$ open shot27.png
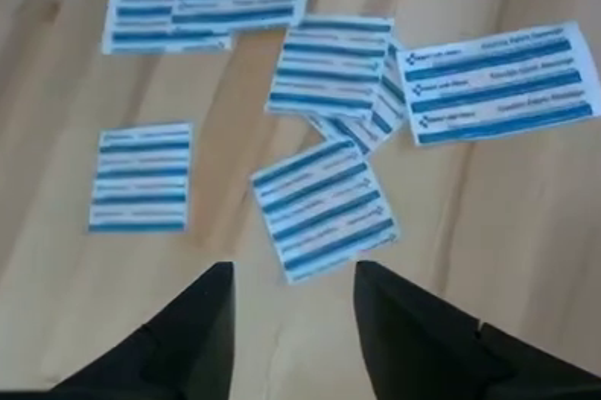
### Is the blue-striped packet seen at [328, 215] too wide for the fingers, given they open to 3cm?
Yes

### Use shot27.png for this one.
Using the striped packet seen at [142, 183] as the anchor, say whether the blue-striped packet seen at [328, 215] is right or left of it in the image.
Right

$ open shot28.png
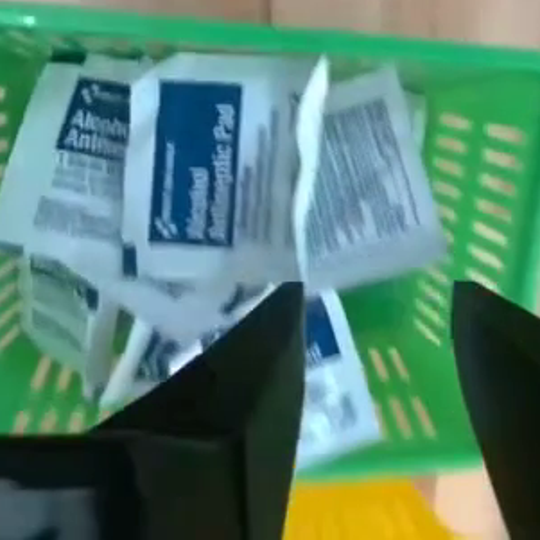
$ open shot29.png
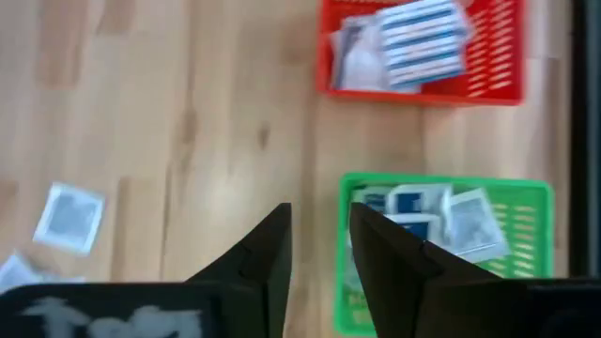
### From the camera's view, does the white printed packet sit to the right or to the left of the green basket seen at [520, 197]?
Left

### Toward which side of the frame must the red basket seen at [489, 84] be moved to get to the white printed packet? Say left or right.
Left

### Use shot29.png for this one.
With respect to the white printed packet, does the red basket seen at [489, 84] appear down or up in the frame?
Up

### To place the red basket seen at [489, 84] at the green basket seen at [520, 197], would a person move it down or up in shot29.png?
Down

